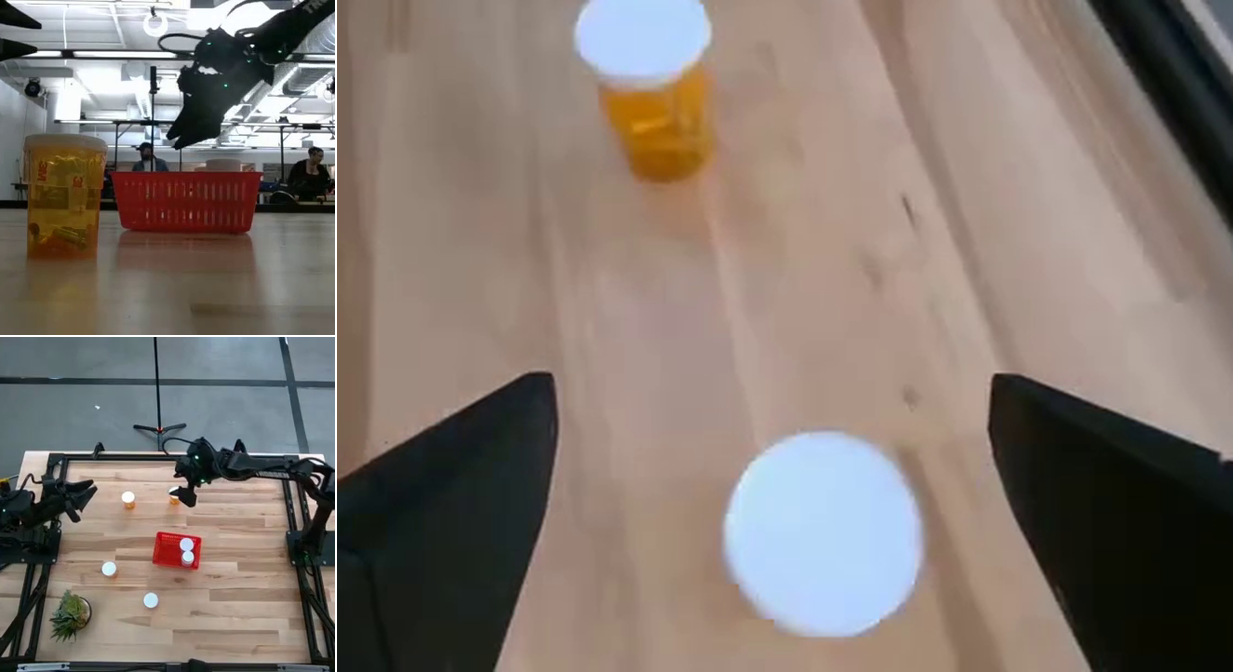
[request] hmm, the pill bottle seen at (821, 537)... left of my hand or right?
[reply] Right
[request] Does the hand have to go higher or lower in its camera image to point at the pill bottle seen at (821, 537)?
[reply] Down
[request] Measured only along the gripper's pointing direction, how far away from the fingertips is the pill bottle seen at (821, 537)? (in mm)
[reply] 36 mm
